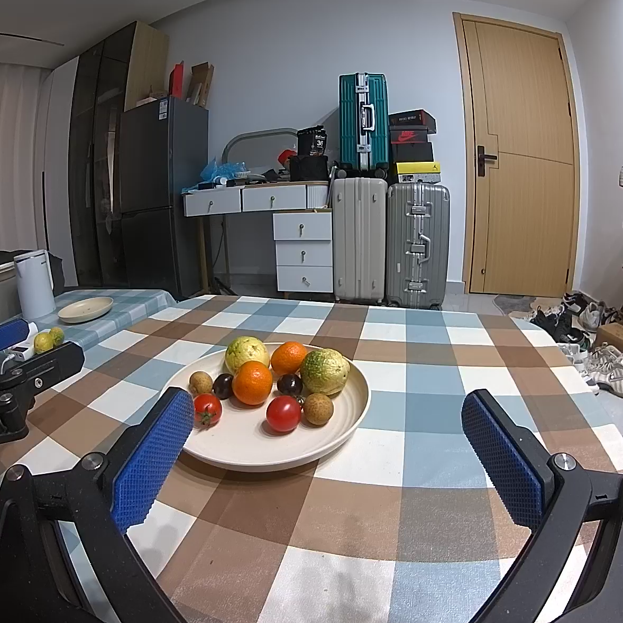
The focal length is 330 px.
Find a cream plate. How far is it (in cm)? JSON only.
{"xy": [79, 312], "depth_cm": 79.2}
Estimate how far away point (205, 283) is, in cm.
225.8
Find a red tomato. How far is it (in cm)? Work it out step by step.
Pixel: (282, 412)
Opposite edges: (271, 426), (297, 400)
Apparent size = sqrt((297 - 271)**2 + (426 - 400)**2) = 37 px
Real size ~ 3.0 cm
Depth = focal length * real size / apparent size = 330 * 3.0 / 37 = 26.8 cm
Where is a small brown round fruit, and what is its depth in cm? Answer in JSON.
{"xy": [317, 405], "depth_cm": 26.4}
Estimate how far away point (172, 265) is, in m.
2.010
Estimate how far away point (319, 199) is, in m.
1.792
